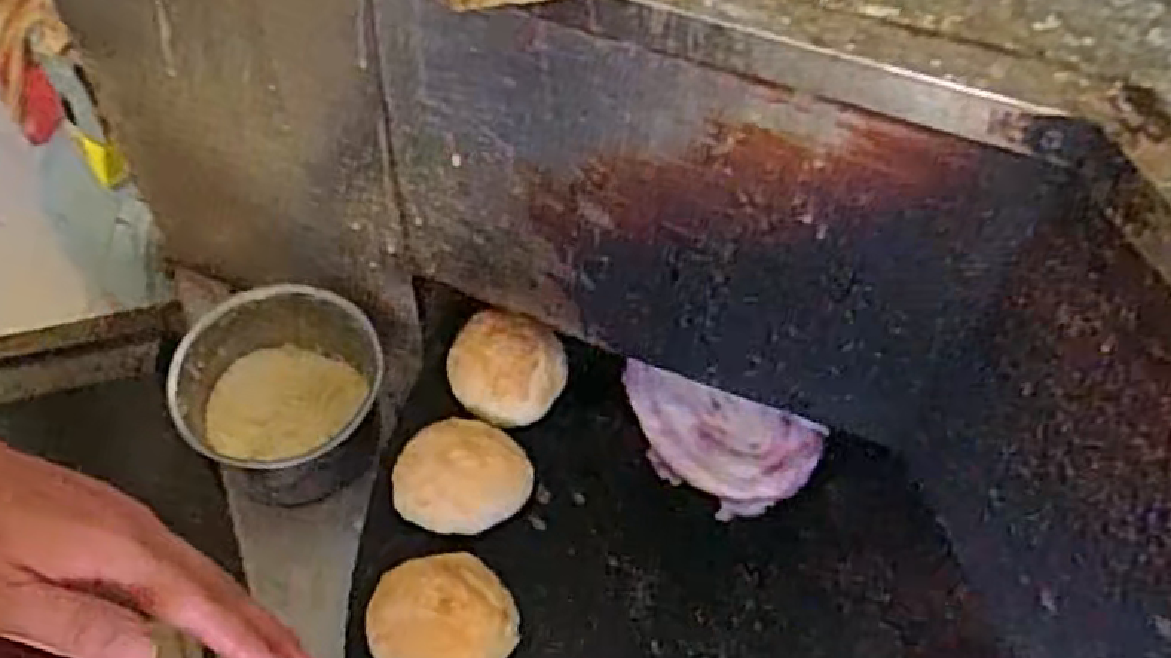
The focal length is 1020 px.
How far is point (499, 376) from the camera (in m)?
0.60
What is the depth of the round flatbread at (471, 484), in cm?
58.5
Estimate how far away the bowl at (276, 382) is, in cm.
64.4
